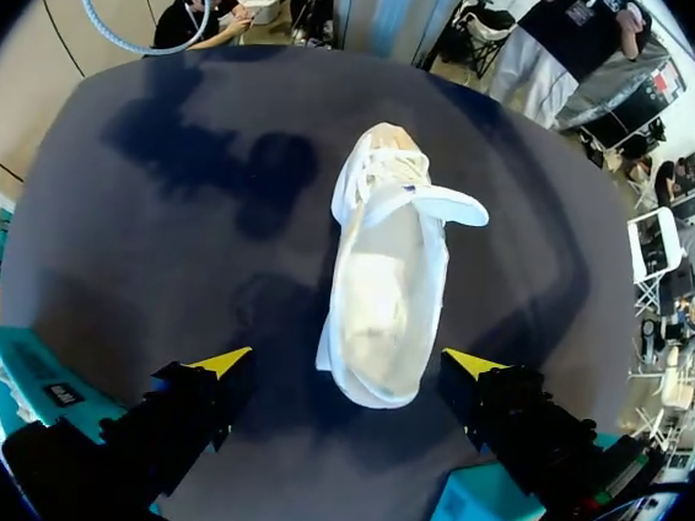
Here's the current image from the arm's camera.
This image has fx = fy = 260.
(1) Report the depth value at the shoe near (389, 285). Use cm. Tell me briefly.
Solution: Depth: 25.5 cm.
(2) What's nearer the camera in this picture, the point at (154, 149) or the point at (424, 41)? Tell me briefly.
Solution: The point at (154, 149).
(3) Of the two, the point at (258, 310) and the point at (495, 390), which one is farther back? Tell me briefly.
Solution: The point at (258, 310) sits farther back.
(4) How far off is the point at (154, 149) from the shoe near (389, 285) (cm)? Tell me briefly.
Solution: The distance is about 38.1 cm.
